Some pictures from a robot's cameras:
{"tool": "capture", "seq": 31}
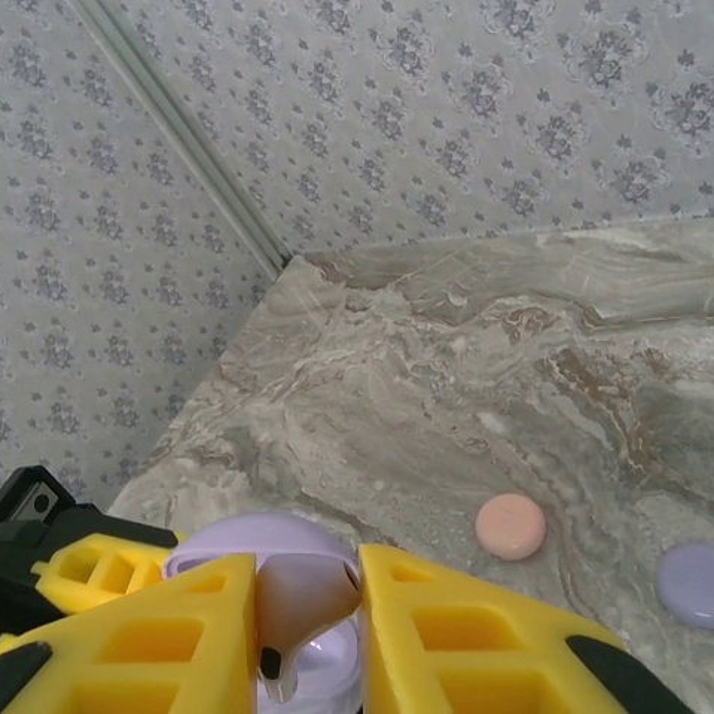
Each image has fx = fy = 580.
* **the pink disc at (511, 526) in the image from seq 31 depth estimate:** 41.6cm
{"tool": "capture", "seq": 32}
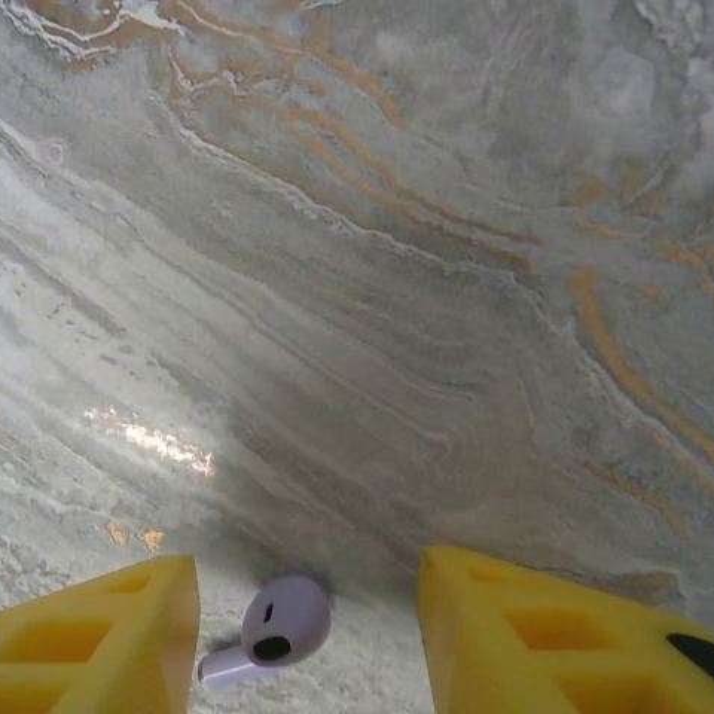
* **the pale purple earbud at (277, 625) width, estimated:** 1.2cm
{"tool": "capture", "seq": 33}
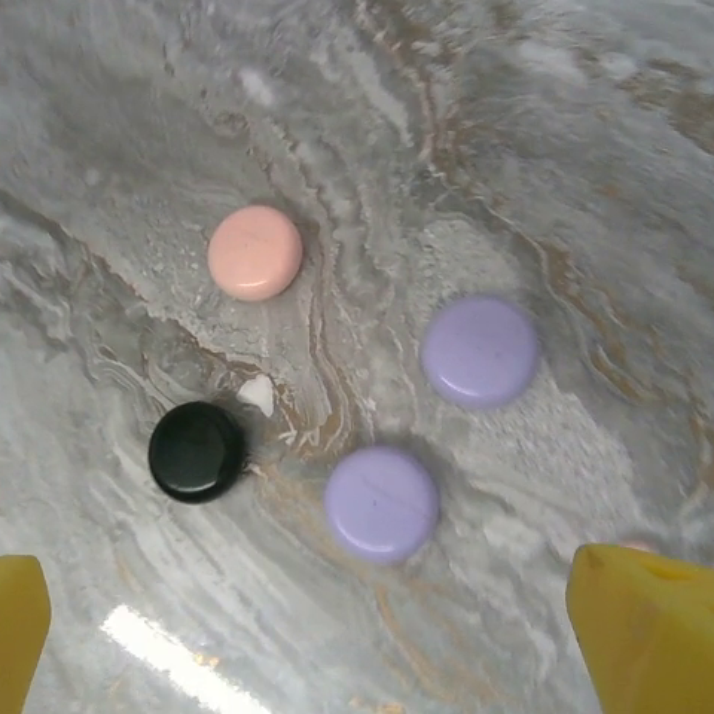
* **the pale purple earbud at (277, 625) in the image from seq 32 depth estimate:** 9.2cm
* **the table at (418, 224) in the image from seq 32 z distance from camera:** 8.7cm
